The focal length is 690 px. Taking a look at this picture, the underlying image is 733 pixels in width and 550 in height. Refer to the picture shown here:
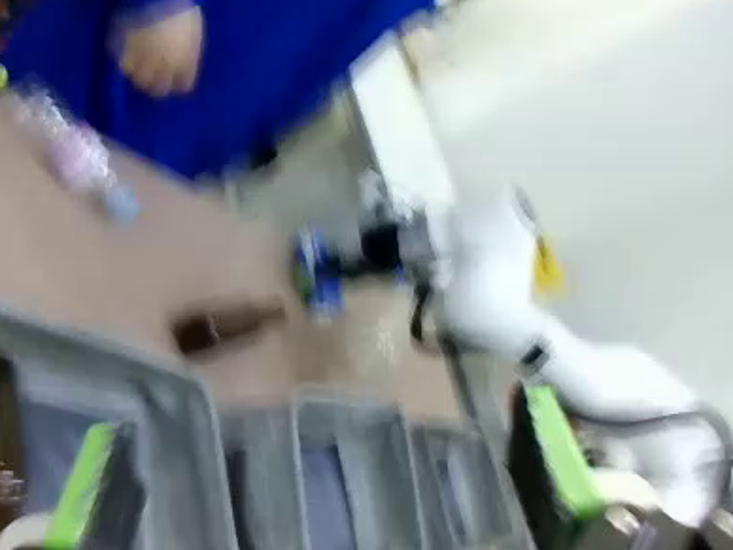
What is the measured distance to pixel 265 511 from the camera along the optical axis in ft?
2.053

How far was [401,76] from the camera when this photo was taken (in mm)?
2310

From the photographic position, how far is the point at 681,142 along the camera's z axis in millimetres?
2593

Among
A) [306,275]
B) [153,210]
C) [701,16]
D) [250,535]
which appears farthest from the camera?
[701,16]

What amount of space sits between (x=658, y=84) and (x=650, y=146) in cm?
38.5

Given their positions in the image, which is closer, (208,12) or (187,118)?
(208,12)

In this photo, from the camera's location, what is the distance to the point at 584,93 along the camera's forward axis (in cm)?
225.5

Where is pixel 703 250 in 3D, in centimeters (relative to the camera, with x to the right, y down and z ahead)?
(169.7, -10.6, 316.0)

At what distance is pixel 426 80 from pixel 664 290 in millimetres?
1718

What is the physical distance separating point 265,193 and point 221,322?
6.568 feet

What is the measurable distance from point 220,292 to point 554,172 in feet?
6.798

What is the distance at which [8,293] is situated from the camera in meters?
0.549

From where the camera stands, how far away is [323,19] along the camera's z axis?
778mm

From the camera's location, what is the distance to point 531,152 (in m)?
2.509

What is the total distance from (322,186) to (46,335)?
6.872ft

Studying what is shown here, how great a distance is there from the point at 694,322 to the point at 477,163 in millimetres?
1528

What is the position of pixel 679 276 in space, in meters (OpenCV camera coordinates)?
(1.575, 0.022, 3.209)

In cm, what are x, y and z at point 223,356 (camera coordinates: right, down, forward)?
(-16.7, 9.7, 79.1)

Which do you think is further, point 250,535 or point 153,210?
point 153,210

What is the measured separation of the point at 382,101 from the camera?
76.53 inches

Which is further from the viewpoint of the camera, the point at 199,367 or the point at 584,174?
the point at 584,174

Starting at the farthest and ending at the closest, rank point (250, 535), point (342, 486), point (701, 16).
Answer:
point (701, 16) → point (342, 486) → point (250, 535)

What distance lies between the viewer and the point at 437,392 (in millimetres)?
1330
